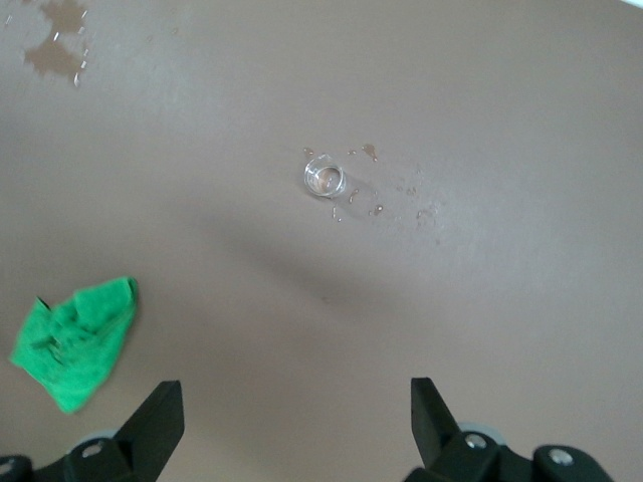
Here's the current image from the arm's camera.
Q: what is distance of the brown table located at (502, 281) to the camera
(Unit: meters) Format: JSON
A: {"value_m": 0.511}
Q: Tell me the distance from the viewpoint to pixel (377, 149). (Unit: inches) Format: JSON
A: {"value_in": 21.3}
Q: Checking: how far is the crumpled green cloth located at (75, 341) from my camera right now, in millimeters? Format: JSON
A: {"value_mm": 597}
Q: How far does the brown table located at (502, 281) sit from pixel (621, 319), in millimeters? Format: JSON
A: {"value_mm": 148}
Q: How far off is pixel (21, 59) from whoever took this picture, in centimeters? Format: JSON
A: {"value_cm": 65.3}
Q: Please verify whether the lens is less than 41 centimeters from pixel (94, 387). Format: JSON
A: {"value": false}
